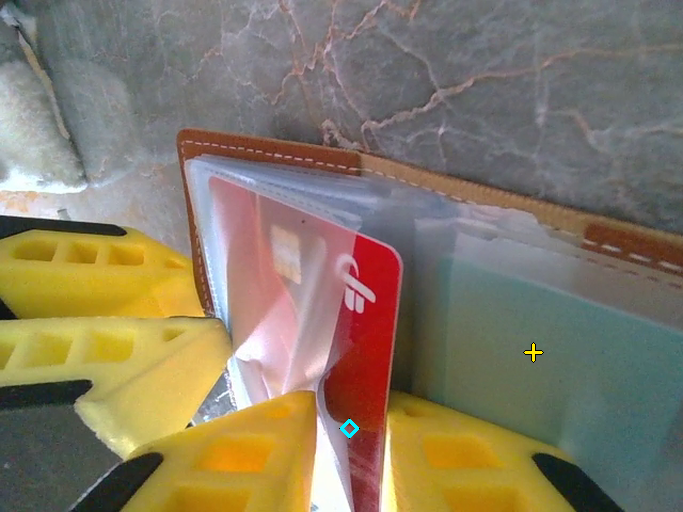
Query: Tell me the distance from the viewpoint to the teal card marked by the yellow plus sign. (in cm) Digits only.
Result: 6.3
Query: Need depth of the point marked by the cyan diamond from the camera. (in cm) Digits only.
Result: 8.6
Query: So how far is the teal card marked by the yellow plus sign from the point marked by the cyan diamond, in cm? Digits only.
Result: 4.2
